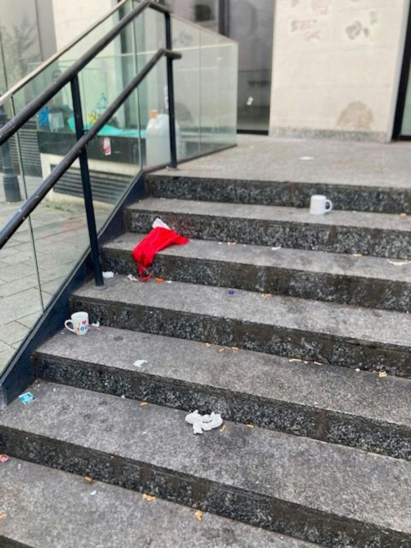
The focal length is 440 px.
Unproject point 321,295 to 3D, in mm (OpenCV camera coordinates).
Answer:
(591, 107, 2240)

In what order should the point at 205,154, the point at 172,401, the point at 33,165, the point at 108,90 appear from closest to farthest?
the point at 172,401
the point at 33,165
the point at 108,90
the point at 205,154

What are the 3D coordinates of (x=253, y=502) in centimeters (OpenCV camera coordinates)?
(17, 81, 157)

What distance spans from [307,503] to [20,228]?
1.73 m

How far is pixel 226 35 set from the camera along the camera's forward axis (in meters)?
6.00

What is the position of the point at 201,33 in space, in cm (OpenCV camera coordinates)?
(-3, -211, 385)

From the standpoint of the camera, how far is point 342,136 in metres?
5.22

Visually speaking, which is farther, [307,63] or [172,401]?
[307,63]

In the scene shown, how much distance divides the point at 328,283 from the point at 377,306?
25cm

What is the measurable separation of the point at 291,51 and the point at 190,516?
514 centimetres

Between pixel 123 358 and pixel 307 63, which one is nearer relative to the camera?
pixel 123 358

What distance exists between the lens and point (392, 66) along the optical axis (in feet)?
15.5

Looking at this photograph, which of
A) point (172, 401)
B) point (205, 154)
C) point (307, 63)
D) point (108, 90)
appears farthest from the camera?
point (307, 63)

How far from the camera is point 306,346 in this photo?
78.7 inches

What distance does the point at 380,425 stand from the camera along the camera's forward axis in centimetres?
166

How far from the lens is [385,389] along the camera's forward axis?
1.82 m

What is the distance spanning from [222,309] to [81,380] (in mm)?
763

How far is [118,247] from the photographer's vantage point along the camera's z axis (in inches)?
105

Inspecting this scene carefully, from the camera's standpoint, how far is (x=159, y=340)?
2.23 metres

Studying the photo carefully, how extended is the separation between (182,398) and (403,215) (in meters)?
1.67

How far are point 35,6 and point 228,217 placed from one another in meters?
6.37

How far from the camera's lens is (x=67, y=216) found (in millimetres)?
2588

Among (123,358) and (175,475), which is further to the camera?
(123,358)
